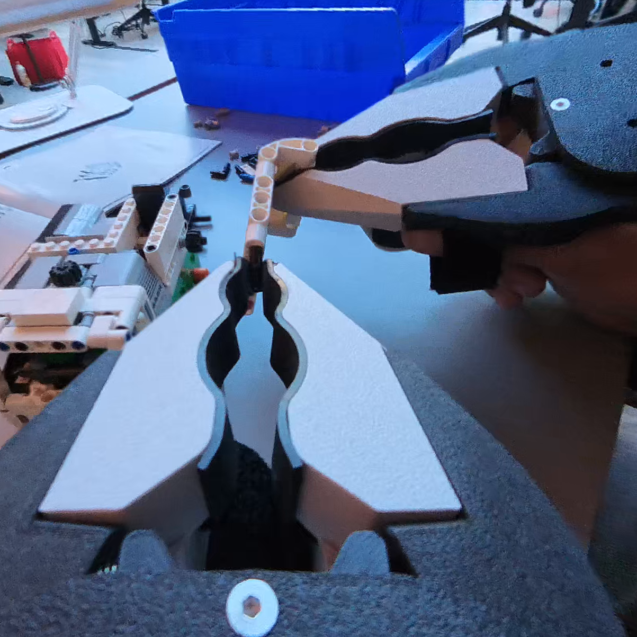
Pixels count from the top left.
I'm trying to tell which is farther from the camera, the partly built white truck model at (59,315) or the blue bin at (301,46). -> I think the blue bin.
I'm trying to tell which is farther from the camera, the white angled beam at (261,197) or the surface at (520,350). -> I think the surface at (520,350).
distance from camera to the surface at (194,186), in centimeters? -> Depth: 37.0cm.
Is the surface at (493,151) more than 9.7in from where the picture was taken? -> No
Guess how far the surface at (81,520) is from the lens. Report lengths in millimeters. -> About 59mm.
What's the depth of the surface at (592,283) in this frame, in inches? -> 8.0in.
